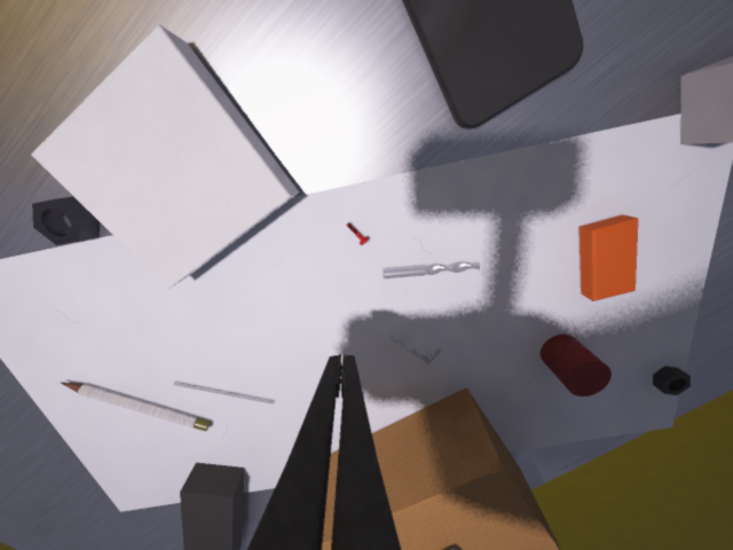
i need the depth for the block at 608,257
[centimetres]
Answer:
18.9 cm
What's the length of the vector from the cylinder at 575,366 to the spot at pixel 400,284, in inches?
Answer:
5.0 in
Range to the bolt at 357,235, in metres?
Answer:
0.191 m
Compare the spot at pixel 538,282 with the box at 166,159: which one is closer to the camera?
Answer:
the box at 166,159
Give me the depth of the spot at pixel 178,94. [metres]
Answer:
0.146 m
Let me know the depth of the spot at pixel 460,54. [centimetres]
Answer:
15.5 cm
